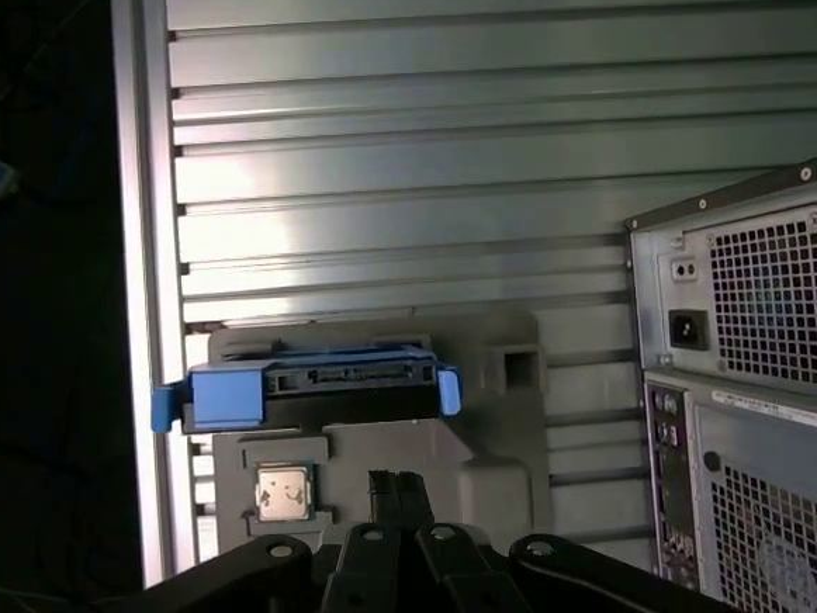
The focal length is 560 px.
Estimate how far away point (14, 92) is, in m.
1.19
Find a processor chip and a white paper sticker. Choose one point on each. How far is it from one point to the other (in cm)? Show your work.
Processor chip: pixel (284, 485), depth ≈ 34.6 cm
White paper sticker: pixel (765, 408), depth ≈ 25.8 cm
Gap across the image ≈ 24.8 cm
Depth gap = 34.6 - 25.8 = 8.8 cm
Total distance = sqrt(gap across the image^2 + depth gap^2) = sqrt(24.8^2 + 8.8^2) = 26.3 cm
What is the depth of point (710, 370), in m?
0.32
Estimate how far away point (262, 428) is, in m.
0.22
